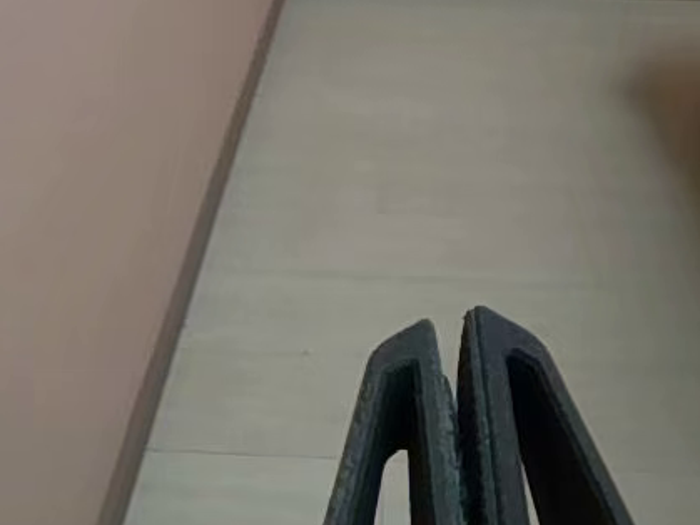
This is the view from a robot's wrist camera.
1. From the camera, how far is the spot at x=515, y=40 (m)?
2.219 metres
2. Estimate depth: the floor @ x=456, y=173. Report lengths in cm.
171.0 centimetres
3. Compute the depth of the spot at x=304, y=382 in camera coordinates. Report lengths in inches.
48.6 inches
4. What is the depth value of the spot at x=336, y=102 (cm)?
192.4 centimetres
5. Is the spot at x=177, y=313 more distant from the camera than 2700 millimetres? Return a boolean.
false
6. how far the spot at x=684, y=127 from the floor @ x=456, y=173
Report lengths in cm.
45.0 centimetres
